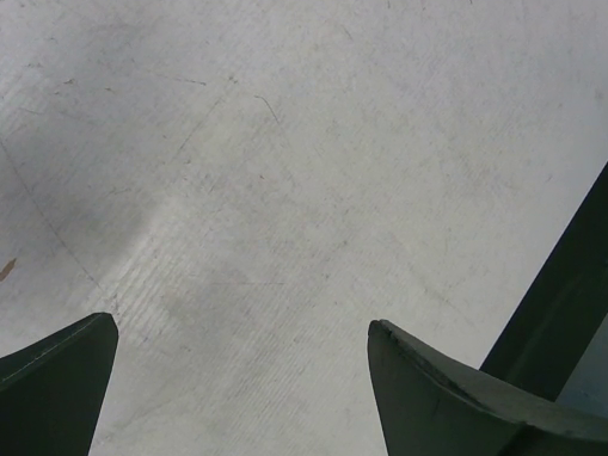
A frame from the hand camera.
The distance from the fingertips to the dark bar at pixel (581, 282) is 17.3 inches.
